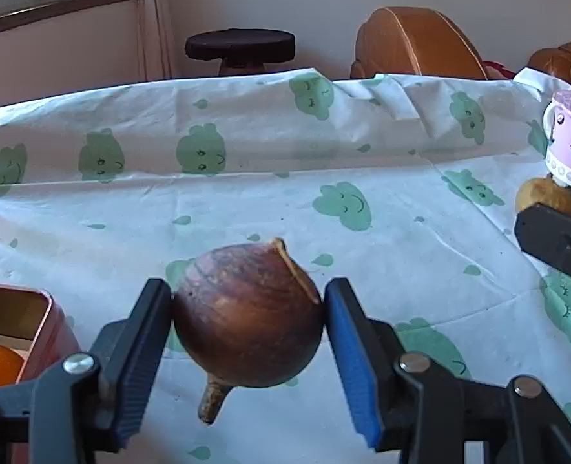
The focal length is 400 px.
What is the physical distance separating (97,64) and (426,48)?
1.53 m

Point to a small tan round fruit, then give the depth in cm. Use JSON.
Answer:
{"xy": [542, 195], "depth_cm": 12.4}

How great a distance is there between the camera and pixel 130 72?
199.7 centimetres

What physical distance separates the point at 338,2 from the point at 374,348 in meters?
2.47

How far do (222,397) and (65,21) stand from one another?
182.5 centimetres

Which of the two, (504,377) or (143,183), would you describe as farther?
(143,183)

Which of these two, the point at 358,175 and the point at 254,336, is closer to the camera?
the point at 254,336

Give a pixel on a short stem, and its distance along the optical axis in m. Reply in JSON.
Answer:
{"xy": [212, 400], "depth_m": 0.125}

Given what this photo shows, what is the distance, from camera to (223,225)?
10.96 inches

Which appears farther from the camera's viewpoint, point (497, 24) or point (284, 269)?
point (497, 24)

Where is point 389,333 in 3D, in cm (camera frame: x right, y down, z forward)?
(2.7, 2.7, 9.8)

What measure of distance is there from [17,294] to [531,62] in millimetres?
2847

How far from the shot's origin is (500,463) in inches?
2.43

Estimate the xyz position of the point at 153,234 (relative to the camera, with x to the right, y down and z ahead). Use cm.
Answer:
(-9.1, 0.3, 26.4)

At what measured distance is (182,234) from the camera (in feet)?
0.87

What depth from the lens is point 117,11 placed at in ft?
5.72

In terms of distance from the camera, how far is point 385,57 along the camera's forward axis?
145.0 cm

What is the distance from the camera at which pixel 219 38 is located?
1.92 meters

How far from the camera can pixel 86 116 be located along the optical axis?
32.4 centimetres
